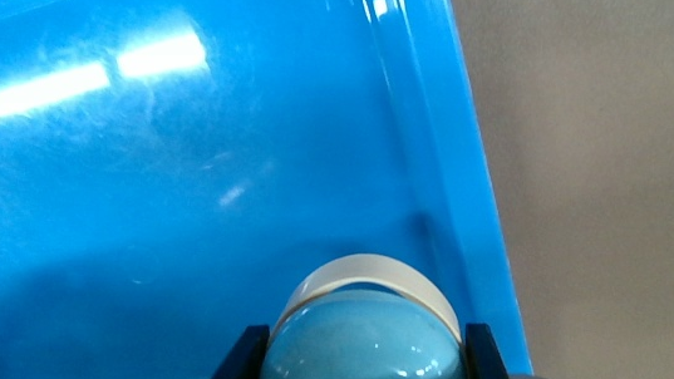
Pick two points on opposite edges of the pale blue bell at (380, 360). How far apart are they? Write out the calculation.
Physical size: about 5.4 cm
Endpoints: (264, 360), (465, 360)
Size in the image = 465 - 264 = 201 px
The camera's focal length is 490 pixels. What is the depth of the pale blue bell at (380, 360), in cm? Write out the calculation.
Distance = focal length * physical size / size in the image = 490 * 5.4 / 201 = 13.2 cm
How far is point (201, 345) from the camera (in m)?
0.201
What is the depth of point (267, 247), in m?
0.187
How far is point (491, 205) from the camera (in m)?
0.149
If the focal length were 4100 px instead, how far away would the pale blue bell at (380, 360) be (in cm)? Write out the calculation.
Distance = focal length * physical size / size in the image = 4100 * 5.4 / 201 = 110.1 cm
